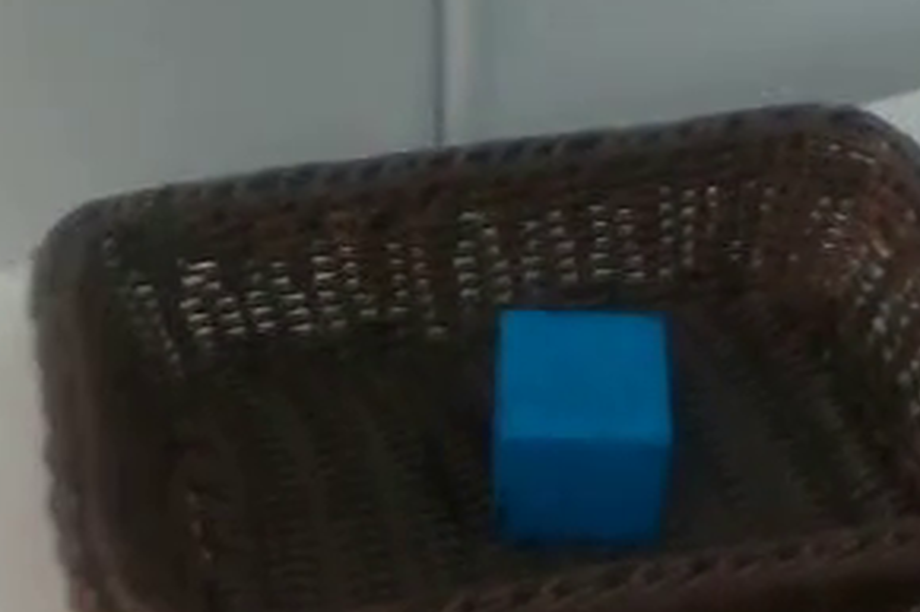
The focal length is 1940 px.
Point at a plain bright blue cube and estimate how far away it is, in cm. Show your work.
Position in the image: (582, 391)
Edges: (582, 312), (582, 540)
Size in pixels = 540 - 312 = 228 px
Actual size: about 6.8 cm
Distance from the camera = focal length * actual size / size in pixels = 1940 * 6.8 / 228 = 57.9 cm
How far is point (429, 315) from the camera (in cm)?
64.6
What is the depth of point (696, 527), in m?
0.59
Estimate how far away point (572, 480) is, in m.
0.56
